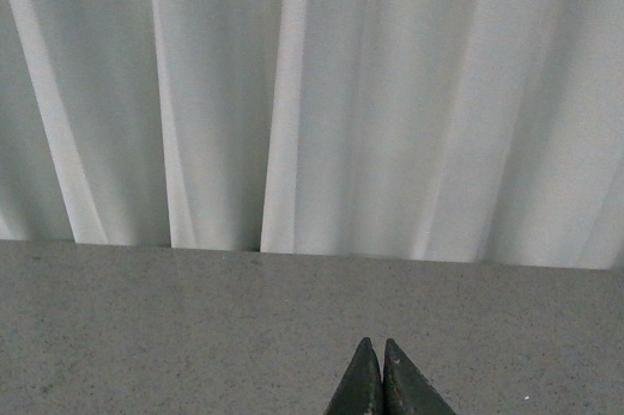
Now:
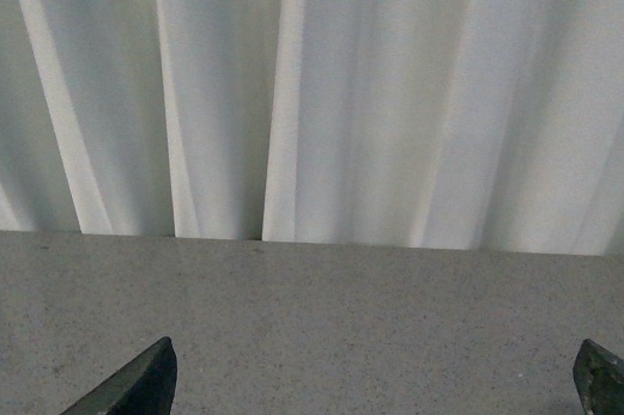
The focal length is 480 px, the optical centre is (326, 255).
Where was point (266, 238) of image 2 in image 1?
[264, 249]
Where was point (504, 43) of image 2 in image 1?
[512, 52]
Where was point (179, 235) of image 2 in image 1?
[175, 245]
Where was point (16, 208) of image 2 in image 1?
[7, 216]
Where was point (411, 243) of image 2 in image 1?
[413, 255]
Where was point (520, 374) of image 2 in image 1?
[526, 397]
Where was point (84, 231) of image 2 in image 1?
[77, 240]
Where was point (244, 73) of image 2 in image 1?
[243, 80]
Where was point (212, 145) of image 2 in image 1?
[209, 154]
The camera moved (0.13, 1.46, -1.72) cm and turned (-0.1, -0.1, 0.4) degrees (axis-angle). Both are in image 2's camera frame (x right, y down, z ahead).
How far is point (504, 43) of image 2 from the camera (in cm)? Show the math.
Same point in image 1: (512, 52)
Lens distortion: small
Corrected for the turn = (512, 52) rotated by (0.1, 0.1, -0.4) degrees = (512, 50)
Disparity in x = 512 − 504 = 8 px, too small to triangulate
Depth by eye ≈ 52.3 cm
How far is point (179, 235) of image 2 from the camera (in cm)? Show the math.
Same point in image 1: (175, 245)
Lens distortion: small
Corrected for the turn = (175, 245) rotated by (0.1, 0.1, -0.4) degrees = (176, 245)
Disparity in y = 245 − 235 = 10 px
Pixels from centre = 245 − 255 = -10 px
Depth = (focal length × move down − pixels from centre × move ahead) / disparity = (480 × 1.46 − (-10) × (-1.72)) / 10 = (700.8 − 17.2) / 10 = 683.6 / 10 = 68.4 cm
